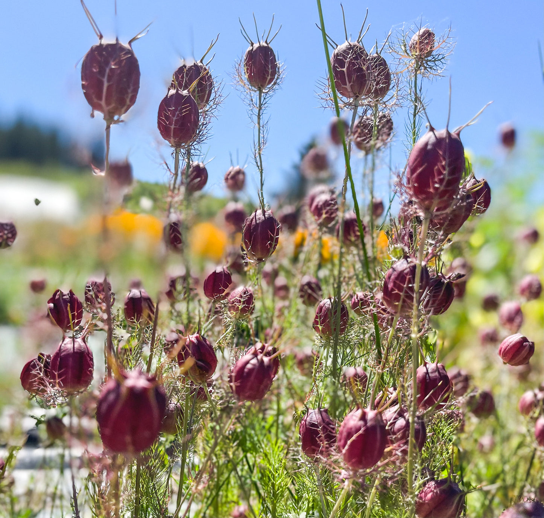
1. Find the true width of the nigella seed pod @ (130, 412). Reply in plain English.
Something like 2.2 centimetres.
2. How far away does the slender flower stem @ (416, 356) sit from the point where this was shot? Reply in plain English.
Roughly 29.8 centimetres.
